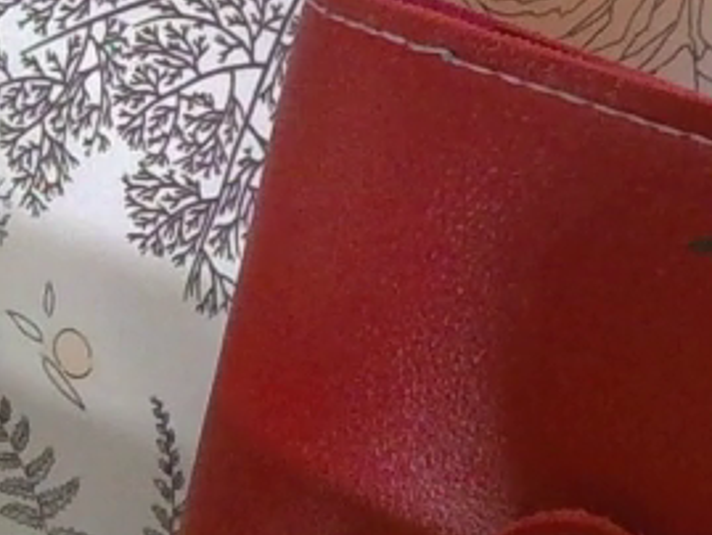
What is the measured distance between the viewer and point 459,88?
0.305 ft

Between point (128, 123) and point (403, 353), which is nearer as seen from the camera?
point (403, 353)

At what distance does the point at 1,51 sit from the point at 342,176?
0.235ft

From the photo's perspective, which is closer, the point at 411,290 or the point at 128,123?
the point at 411,290

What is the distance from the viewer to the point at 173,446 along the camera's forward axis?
0.480ft

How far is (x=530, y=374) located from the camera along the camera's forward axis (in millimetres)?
94

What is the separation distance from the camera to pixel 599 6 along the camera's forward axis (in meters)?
0.11

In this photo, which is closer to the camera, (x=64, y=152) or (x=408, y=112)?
(x=408, y=112)

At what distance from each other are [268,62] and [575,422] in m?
0.06

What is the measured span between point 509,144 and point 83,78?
0.245ft

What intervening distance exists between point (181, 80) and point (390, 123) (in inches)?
1.82

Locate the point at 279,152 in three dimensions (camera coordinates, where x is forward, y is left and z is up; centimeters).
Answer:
(10.9, 0.8, 1.2)

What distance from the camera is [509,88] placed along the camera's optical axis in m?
0.09

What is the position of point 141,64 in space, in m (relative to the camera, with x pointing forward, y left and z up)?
(0.138, 0.028, 0.027)

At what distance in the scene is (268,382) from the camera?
4.48 inches

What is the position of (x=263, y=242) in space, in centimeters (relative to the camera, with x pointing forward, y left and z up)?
(11.2, 1.0, 0.3)

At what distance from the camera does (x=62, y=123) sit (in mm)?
147

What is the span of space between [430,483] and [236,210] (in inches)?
1.90

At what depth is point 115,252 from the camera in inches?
5.75

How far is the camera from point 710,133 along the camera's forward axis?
3.18 inches
